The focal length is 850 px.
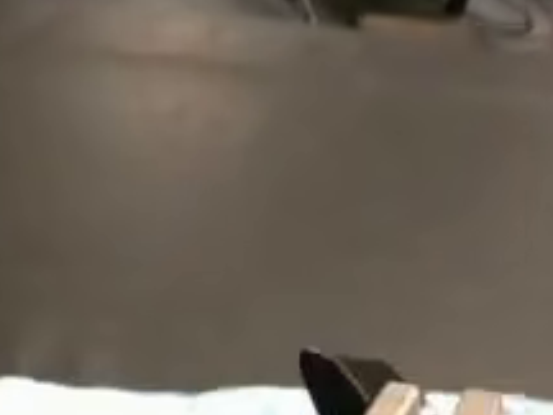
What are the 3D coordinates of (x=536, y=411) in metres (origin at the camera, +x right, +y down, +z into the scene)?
(0.080, 0.064, 0.288)

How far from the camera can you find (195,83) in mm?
378

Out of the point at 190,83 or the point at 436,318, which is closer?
the point at 436,318

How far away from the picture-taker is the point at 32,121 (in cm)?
32.5

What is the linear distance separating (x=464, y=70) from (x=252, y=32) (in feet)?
0.372

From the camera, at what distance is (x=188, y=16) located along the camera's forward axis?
1.382ft

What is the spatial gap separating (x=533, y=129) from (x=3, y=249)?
26.9 cm

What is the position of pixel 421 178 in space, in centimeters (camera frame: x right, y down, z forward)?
(5.9, -1.3, 37.3)

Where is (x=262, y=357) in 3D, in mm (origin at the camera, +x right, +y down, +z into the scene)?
(-6, 47, 272)

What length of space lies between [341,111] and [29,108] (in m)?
0.144

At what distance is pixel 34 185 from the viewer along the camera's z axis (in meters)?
0.298

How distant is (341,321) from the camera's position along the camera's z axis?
295 millimetres

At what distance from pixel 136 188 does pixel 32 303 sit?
0.234 ft

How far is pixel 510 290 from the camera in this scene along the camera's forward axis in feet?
1.096

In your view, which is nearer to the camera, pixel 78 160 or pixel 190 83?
pixel 78 160

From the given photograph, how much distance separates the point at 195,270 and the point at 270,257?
0.030 metres

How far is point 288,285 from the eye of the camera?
300 mm

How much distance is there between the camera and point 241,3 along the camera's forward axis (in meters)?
2.164

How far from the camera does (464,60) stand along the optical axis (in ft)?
1.535

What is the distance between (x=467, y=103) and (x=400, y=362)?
0.183 m
